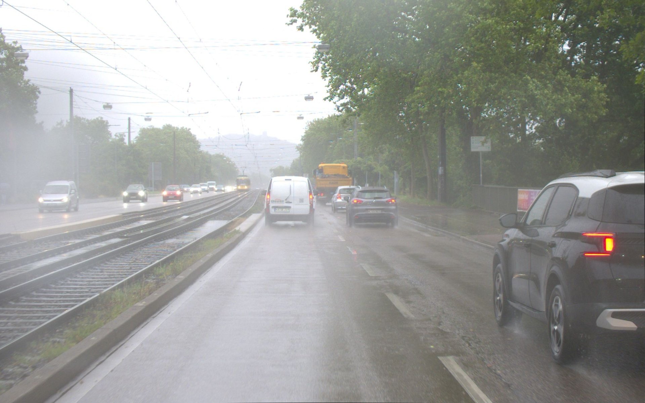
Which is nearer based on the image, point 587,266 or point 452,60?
point 587,266

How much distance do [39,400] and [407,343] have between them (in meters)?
4.10

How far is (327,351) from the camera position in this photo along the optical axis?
1020 centimetres

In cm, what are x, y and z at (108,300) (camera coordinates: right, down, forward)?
(-289, 139, 1570)

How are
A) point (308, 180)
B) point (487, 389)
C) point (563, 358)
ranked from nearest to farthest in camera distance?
point (487, 389) → point (563, 358) → point (308, 180)

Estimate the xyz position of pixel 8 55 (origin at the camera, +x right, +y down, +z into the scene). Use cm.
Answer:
(-2005, -905, 7406)

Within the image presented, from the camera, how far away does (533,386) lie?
27.6 feet

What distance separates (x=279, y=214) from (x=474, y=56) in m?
17.3

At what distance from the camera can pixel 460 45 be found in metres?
52.1

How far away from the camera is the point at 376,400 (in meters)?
8.11

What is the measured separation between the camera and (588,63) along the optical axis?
201 ft

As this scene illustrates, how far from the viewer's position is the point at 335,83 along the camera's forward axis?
6397cm

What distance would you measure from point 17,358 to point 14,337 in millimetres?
2167

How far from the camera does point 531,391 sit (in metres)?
8.54

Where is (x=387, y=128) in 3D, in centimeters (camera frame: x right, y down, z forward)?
(436, -448, 7465)

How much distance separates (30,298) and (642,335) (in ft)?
35.9

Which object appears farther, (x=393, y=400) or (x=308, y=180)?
(x=308, y=180)

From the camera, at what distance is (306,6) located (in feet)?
178

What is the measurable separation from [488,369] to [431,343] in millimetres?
1634

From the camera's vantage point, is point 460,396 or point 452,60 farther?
point 452,60

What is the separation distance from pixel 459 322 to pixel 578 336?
13.0 ft

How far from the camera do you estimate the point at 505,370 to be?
9.31m

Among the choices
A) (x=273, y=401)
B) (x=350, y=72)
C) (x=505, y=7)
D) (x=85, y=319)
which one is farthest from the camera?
(x=350, y=72)
